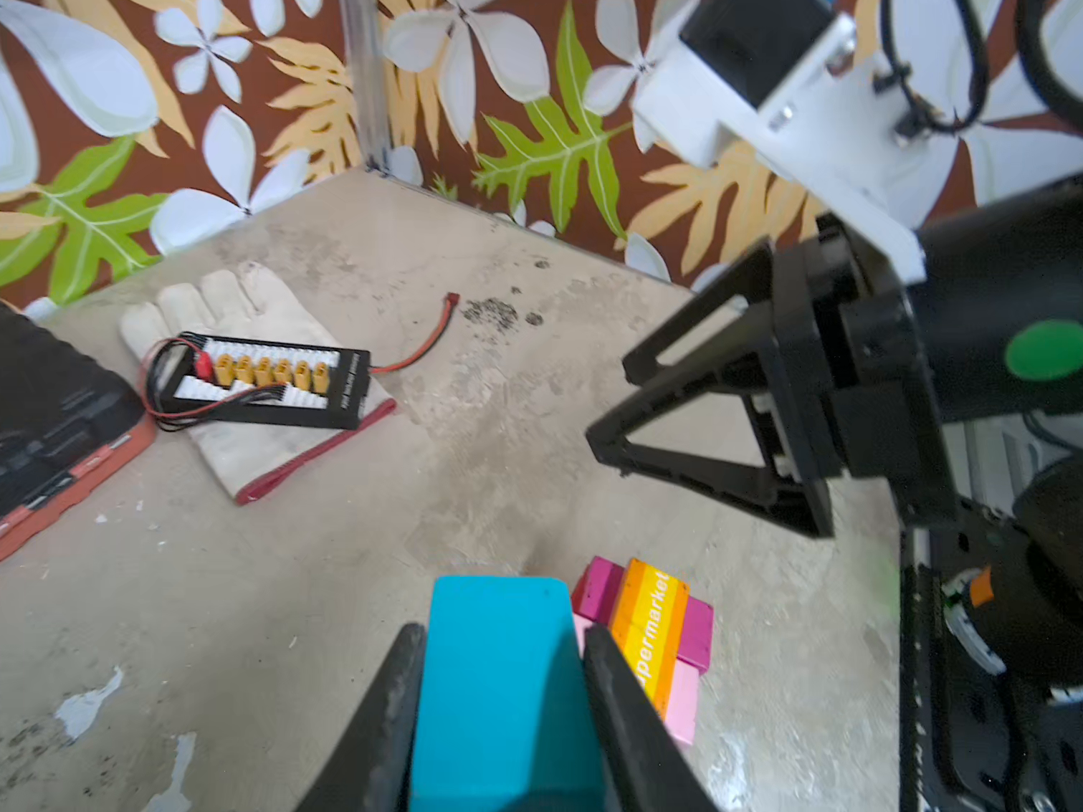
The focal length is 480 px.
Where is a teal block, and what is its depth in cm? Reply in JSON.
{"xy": [508, 753], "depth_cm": 7.2}
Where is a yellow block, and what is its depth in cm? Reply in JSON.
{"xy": [651, 607], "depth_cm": 21.4}
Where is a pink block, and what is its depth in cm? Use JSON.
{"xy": [694, 646], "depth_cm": 21.8}
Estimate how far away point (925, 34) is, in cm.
37.7
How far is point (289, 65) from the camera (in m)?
0.591
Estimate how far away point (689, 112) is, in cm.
13.7
